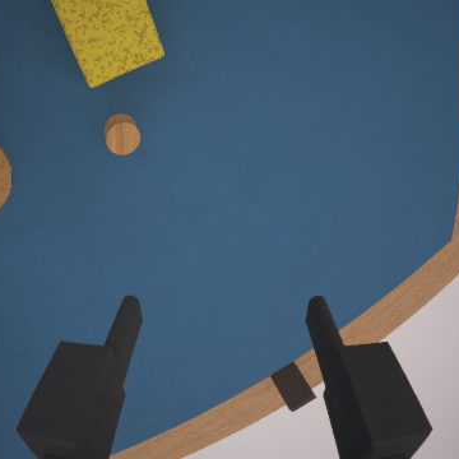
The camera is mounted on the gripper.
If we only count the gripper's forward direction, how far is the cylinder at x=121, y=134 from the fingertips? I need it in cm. 15.8 centimetres
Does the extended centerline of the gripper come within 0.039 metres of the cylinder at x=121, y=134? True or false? false
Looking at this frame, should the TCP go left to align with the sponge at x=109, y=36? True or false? true
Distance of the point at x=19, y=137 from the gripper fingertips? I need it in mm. 234 millimetres
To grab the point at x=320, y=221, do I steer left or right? right
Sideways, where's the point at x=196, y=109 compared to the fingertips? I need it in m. 0.025 metres to the left
